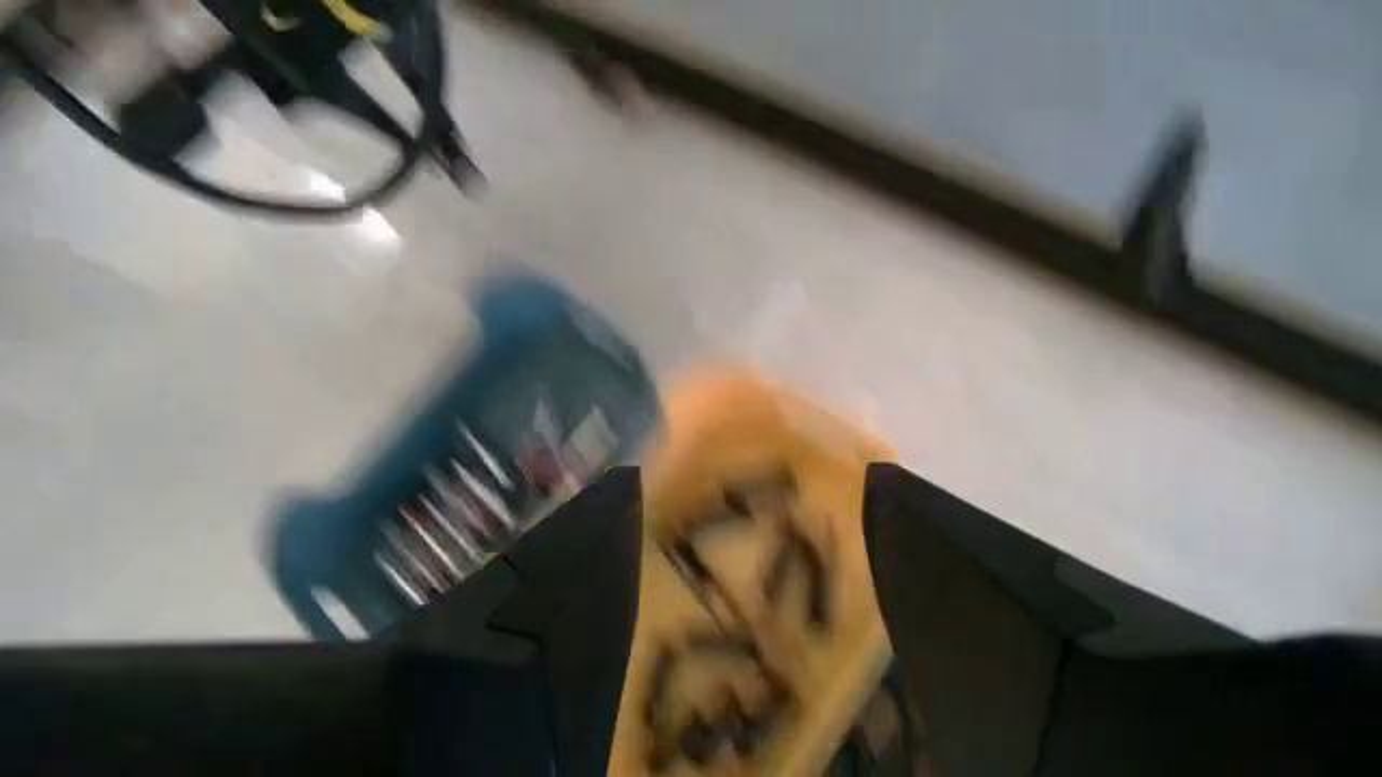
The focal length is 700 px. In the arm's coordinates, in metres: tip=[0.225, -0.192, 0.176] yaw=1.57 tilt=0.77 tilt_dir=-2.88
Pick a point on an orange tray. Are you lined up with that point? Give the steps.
Orange tray: at (756, 594)
Where the gripper would land if lowered vertically: (830, 596)
Gap right in the image: about -0.028 m
Gap up in the image: about 0.001 m
Image right, in the arm's axes = (cos(yaw), sin(yaw)) = (cos(1.57), sin(1.57)) = (0.001, 1.000)
Image up, in the arm's axes = (-sin(yaw), cos(yaw)) = (-1.000, 0.001)
Move = gap right * image right + gap up * image up = -0.028 * (0.001, 1.000) + 0.001 * (-1.000, 0.001) = (-0.001, -0.028) m
Target = tip + move = (0.225, -0.192) + (-0.001, -0.028) = (0.224, -0.220) m
Distance to move = sqrt((-0.001)^2 + (-0.028)^2) = 0.028 m
Lined up (within 0.02 m)? 0.028 >= 0.02, so no
